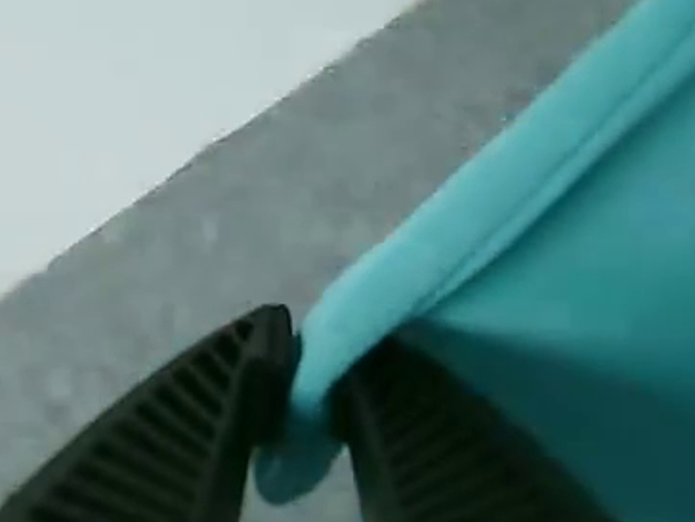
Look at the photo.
depth reading for pixel (58, 165) ... 0.499m.
depth reading for pixel (29, 31) ... 0.435m.
depth reading for pixel (514, 106) ... 0.400m.
depth reading for pixel (344, 519) ... 0.346m.
depth reading for pixel (180, 308) ... 0.450m.
depth reading for pixel (361, 60) ... 0.473m.
